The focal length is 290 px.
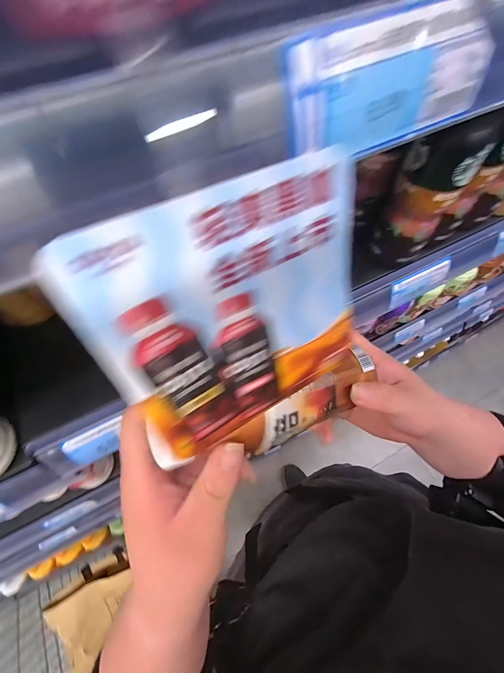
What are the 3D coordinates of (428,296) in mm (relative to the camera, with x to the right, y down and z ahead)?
(311, -71, 512)

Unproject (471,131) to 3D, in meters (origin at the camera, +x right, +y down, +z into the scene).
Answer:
(0.152, -0.141, 0.200)

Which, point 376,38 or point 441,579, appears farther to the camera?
point 441,579

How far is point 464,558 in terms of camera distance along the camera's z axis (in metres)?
0.22

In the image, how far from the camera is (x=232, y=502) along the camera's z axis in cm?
122.0

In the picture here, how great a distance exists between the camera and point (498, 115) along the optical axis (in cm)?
19.9

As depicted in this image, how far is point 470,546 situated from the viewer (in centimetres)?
22.8

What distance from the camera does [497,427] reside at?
278mm

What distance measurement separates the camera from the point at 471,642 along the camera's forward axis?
0.603 ft

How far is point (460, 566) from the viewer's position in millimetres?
220

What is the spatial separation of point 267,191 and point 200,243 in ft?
0.07

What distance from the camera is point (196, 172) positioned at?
9.2 centimetres

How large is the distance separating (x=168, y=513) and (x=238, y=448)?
0.06 metres

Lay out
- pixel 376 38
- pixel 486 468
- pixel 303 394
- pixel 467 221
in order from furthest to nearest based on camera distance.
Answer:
1. pixel 467 221
2. pixel 486 468
3. pixel 303 394
4. pixel 376 38

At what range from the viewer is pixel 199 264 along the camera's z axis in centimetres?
7.7

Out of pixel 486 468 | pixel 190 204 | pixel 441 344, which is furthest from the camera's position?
pixel 441 344

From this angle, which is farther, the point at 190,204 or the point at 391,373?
the point at 391,373

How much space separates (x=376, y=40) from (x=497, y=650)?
0.32 m

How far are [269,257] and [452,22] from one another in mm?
104

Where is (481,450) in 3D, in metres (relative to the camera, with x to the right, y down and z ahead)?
(0.214, 0.106, 0.270)

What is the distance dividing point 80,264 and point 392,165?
11.18 inches

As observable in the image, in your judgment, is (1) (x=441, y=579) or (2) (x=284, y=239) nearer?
(2) (x=284, y=239)

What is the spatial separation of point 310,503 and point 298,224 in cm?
42.1
